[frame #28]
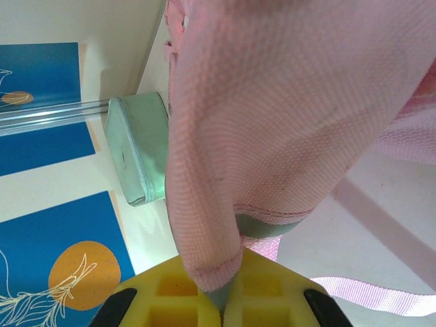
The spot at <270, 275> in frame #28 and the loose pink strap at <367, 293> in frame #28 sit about 20.7 cm from each other.
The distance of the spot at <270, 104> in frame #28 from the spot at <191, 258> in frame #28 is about 4.1 cm.
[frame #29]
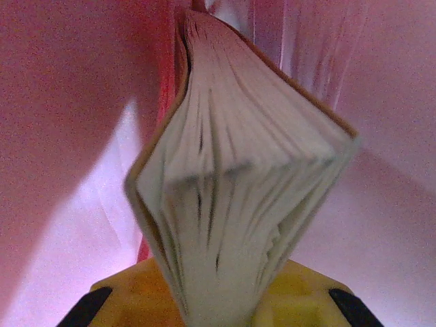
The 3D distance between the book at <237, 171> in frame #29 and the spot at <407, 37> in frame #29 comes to 7.3 cm.
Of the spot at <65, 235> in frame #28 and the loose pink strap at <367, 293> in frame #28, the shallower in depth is the loose pink strap at <367, 293> in frame #28.
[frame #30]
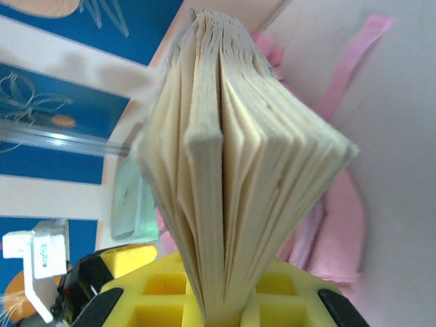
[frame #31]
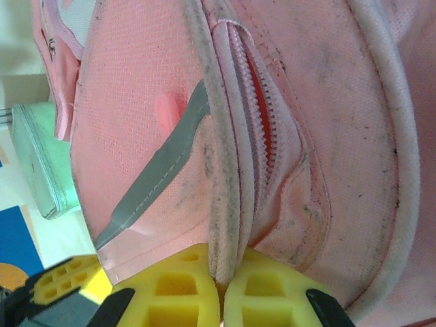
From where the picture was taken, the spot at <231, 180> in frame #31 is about 6.5 cm away.
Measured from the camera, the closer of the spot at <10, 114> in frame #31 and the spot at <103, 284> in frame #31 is the spot at <103, 284> in frame #31.
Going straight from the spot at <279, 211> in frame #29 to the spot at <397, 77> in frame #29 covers 6.3 cm.
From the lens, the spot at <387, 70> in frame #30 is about 26.3 cm away.
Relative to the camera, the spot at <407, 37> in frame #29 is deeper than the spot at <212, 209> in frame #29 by 2.8 cm.
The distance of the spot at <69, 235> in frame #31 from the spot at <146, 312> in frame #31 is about 77.7 cm.
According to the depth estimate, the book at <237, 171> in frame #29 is 4.9 cm from the camera.
